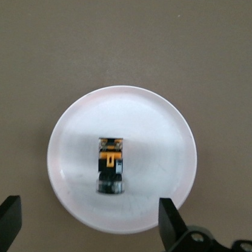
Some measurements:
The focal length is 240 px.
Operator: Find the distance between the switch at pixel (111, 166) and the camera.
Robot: 277mm
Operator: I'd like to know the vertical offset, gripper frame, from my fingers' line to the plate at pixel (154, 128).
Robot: up by 31mm
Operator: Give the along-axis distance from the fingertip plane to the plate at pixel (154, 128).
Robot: 134mm
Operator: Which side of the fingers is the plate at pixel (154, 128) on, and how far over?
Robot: right by 71mm
